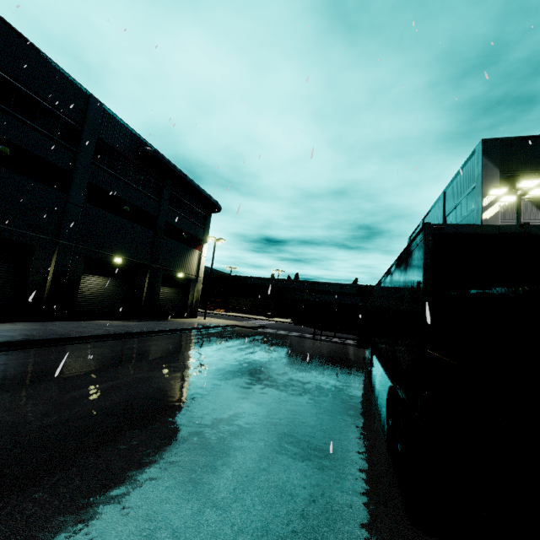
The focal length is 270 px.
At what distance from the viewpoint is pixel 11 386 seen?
655 centimetres

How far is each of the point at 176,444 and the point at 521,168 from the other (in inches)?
941

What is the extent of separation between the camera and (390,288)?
738 centimetres

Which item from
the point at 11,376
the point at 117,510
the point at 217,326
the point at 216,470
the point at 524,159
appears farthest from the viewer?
the point at 217,326

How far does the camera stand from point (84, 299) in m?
19.0

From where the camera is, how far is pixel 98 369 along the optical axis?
8656 millimetres

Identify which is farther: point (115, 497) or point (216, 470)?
point (216, 470)

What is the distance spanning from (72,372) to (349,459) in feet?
26.5

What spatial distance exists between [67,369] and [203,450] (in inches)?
246

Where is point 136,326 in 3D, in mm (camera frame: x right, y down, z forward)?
(-9078, 3866, 18328)

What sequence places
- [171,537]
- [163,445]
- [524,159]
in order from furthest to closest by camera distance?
[524,159], [163,445], [171,537]

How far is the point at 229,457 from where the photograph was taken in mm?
4562

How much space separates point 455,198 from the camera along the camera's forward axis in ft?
75.6

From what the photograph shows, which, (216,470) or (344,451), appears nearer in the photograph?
(216,470)

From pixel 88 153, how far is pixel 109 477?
20252 mm

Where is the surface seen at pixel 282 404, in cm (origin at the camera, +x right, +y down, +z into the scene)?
(33, 367, 736)

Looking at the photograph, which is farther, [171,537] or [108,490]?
[108,490]

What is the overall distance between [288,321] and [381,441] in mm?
43417

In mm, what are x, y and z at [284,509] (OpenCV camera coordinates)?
(193, 3128, 3531)

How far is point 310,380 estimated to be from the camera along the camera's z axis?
10.3 metres

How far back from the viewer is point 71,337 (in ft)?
40.1

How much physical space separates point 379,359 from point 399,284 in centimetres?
373

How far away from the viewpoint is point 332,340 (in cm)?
2656
